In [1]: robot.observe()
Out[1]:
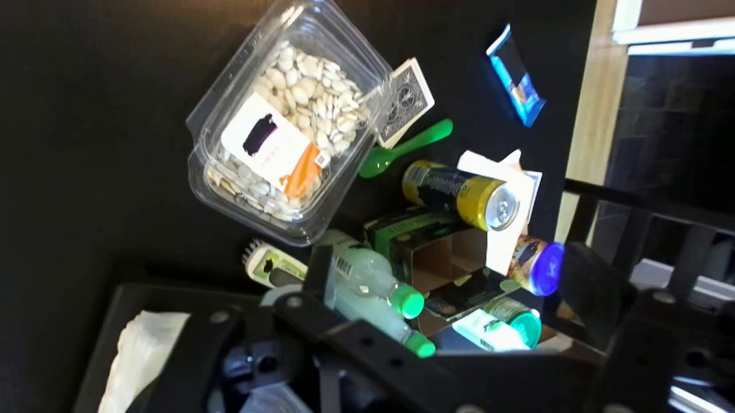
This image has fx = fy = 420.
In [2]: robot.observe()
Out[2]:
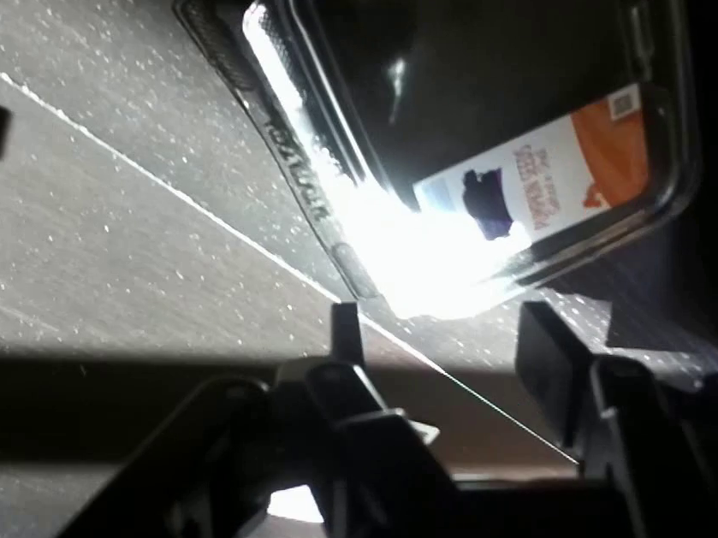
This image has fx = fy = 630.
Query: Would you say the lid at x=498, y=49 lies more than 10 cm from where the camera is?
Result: yes
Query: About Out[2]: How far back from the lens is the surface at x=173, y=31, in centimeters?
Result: Estimated at 19.9 cm.
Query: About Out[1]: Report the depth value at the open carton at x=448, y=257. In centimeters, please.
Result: Estimated at 49.4 cm.
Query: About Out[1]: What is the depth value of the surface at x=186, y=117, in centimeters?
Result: I'd estimate 38.5 cm.
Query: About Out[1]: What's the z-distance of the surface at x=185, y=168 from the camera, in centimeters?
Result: Depth: 39.5 cm.
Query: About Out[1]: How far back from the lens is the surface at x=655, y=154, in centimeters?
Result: Looks like 296.8 cm.
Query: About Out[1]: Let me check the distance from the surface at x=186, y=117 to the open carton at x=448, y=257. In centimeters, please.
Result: Estimated: 31.4 cm.
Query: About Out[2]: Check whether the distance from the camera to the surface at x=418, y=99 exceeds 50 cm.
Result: no
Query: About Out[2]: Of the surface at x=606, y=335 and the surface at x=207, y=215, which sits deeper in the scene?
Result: The more distant is the surface at x=606, y=335.
